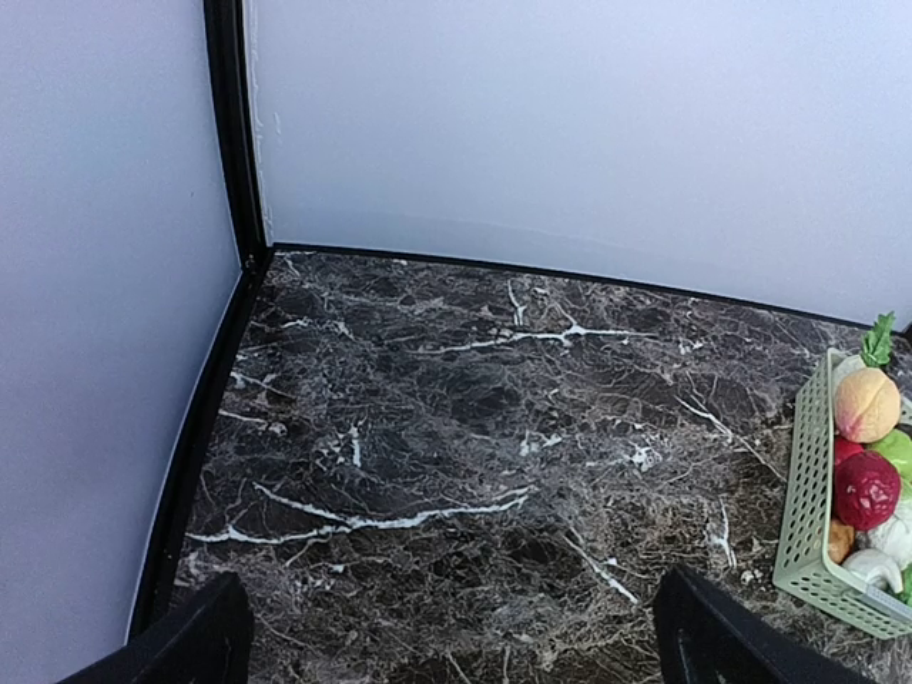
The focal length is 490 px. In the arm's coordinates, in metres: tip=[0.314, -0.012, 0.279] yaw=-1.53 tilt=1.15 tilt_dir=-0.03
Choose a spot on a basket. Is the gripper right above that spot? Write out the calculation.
Basket: at (805, 573)
Spot straight below the gripper: (399, 672)
Error right in the picture ≈ 0.341 m
Error up in the picture ≈ 0.034 m
Picture right, in the arm's axes = (cos(yaw), sin(yaw)) = (cos(-1.53), sin(-1.53)) = (0.041, -0.999)
Picture up, in the arm's axes = (-sin(yaw), cos(yaw)) = (0.999, 0.041)
Move = error right * picture right + error up * picture up = 0.341 * (0.041, -0.999) + 0.034 * (0.999, 0.041) = (0.048, -0.339) m
Target = tip + move = (0.314, -0.012) + (0.048, -0.339) = (0.362, -0.351) m
Distance to move = sqrt(0.048^2 + (-0.339)^2) = 0.342 m
Lined up (within 0.02 m)? 0.342 >= 0.02, so no
